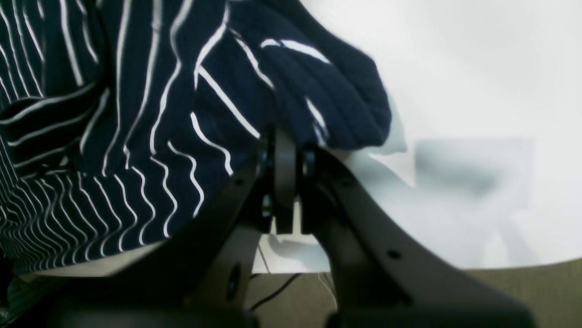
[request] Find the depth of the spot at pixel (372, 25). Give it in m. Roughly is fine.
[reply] 0.11 meters
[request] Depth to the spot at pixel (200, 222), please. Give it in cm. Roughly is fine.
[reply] 7 centimeters
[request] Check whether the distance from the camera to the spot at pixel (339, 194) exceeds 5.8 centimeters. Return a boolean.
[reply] true
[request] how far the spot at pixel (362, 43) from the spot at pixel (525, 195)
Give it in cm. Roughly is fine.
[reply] 10 centimeters
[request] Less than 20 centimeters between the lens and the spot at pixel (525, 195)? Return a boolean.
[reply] true
